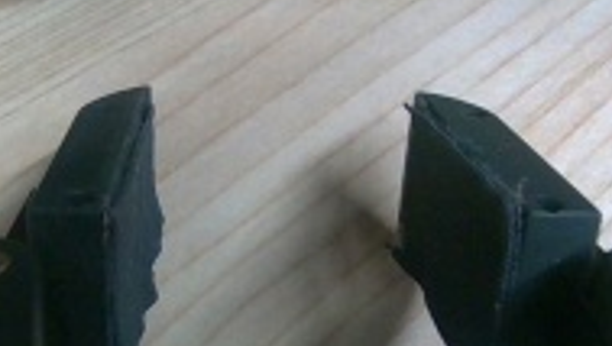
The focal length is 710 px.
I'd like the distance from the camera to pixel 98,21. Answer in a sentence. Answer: It's roughly 12.4 cm from the lens.
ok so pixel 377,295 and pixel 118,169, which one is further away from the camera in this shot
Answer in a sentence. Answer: Pixel 377,295 is the farther one.
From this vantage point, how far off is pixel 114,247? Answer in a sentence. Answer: That's 6.9 cm.
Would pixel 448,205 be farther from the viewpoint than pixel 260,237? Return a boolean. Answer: false
